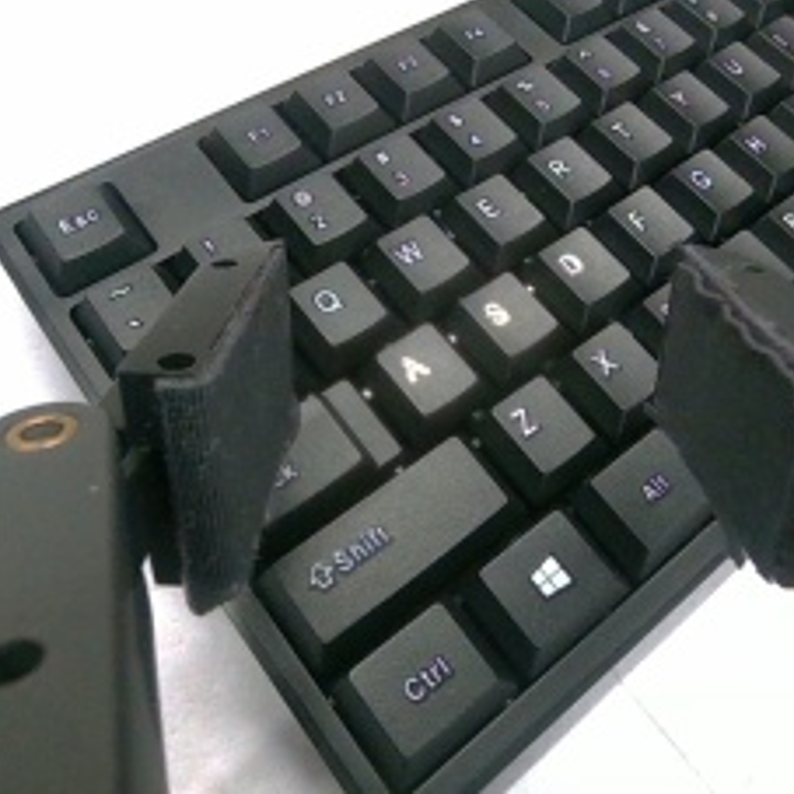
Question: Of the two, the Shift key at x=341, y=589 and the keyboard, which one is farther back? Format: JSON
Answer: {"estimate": "keyboard"}

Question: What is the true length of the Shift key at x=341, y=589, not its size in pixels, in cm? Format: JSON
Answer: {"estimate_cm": 3.8}

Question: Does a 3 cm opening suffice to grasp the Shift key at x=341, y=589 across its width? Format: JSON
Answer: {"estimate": true}

